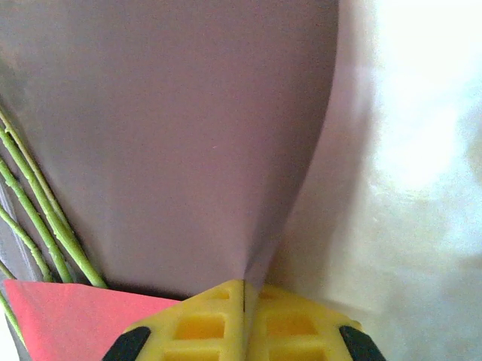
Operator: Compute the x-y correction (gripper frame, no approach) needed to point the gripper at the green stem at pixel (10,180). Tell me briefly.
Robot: Move 6.8 inches to the left and 0.8 inches down.
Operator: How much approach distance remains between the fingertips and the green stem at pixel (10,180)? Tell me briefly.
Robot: The green stem at pixel (10,180): 5.1 inches.
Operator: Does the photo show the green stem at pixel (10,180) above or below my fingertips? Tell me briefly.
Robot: The green stem at pixel (10,180) appears above the fingertips in the photo.
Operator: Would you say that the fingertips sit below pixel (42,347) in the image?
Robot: No.
